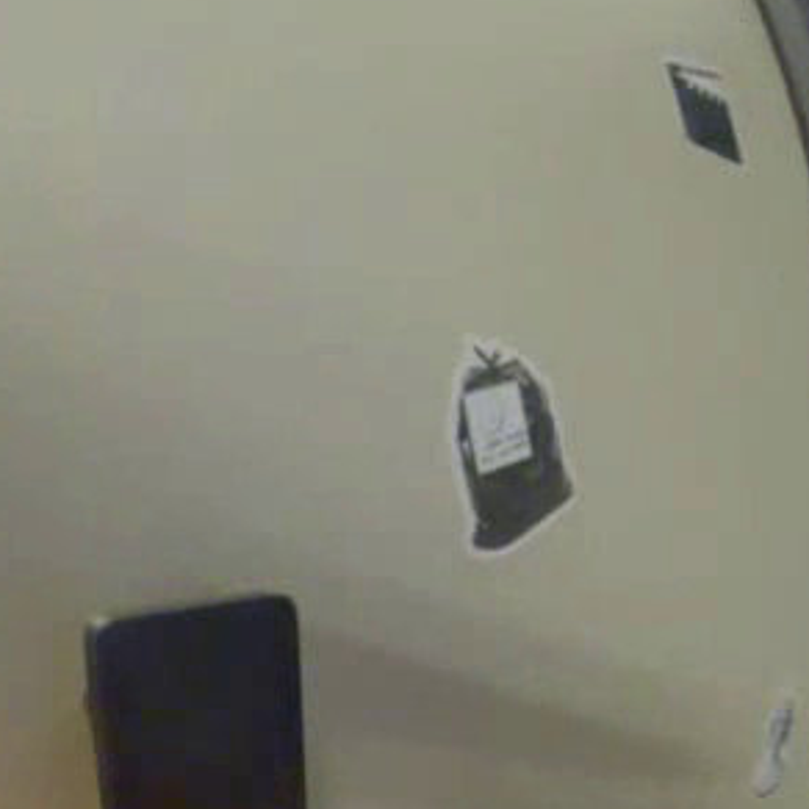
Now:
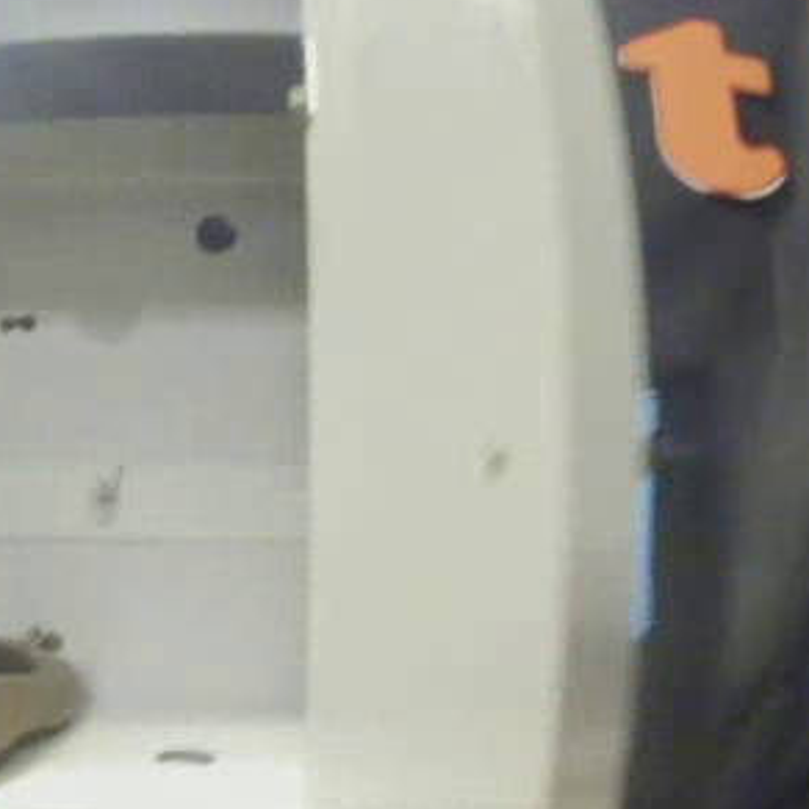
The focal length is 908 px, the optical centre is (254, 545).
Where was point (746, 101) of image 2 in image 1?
out of view
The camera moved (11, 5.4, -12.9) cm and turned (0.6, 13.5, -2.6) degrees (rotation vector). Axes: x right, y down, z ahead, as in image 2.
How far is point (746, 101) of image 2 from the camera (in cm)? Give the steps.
Same point in image 1: out of view, so can't triangulate
Depth ~ 79.8 cm
